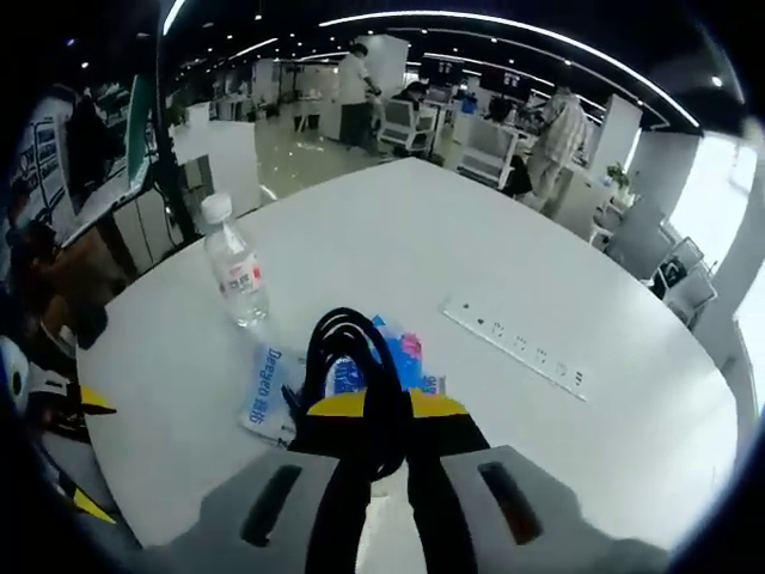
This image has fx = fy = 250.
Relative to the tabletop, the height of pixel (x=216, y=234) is 14.4 centimetres.
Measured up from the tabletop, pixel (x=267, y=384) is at 1.8 centimetres.
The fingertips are 15.1 centimetres off the tabletop.
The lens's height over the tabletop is 27.8 centimetres.
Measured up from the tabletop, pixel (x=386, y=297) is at 0.0 centimetres.
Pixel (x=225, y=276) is 10.1 centimetres above the tabletop.
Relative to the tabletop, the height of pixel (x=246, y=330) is 0.0 centimetres.
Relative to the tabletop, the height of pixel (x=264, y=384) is 2.0 centimetres.
